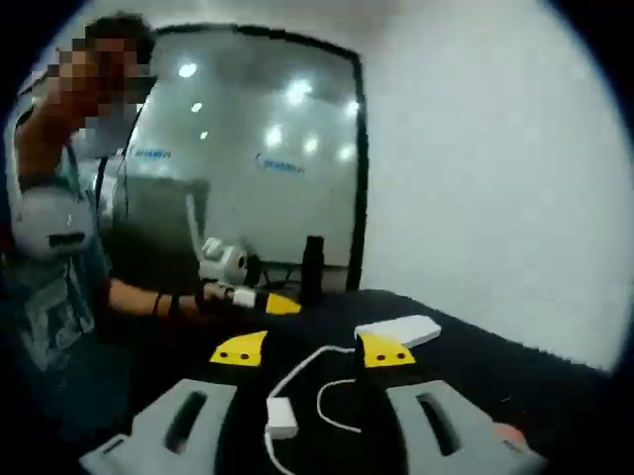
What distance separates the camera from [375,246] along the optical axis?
1.00 meters

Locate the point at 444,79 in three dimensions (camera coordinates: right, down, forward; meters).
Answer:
(0.546, -0.665, 0.574)

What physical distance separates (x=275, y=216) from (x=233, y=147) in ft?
1.27

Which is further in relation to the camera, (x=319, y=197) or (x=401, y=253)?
(x=319, y=197)

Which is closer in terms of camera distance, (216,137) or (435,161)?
(435,161)

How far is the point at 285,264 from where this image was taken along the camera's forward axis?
1008 millimetres

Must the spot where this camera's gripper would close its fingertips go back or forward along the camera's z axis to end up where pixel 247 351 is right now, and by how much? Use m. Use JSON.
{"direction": "back", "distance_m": 0.045}

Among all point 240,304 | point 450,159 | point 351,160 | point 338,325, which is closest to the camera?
point 240,304

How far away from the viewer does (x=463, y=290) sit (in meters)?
0.54

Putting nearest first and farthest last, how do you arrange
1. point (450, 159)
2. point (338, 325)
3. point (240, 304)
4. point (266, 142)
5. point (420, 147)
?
point (240, 304), point (338, 325), point (450, 159), point (420, 147), point (266, 142)

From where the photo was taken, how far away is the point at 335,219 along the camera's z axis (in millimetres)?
1086

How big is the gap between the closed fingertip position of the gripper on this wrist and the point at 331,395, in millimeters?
195

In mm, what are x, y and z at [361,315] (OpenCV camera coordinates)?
(133, 232, 574)

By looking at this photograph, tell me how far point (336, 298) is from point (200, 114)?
40.16 inches

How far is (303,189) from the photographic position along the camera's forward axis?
1007 millimetres

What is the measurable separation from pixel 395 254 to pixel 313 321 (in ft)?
1.75

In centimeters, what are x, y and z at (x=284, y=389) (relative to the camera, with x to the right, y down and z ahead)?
(-4.3, 21.3, 23.2)

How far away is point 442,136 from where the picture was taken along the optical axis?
642 mm

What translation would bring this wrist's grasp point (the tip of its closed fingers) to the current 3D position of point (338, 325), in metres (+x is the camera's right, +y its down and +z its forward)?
(0.045, 0.168, 0.363)

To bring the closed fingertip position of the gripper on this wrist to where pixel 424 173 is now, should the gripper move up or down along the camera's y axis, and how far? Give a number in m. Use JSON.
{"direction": "up", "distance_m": 0.308}

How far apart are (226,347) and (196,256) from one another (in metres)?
0.90

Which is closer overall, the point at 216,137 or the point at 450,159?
the point at 450,159

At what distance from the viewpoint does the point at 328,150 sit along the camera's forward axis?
104.4 cm

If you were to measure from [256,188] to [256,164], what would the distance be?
113 mm

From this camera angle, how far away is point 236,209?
891mm

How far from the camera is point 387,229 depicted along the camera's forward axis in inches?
36.96

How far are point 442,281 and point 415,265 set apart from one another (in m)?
0.14
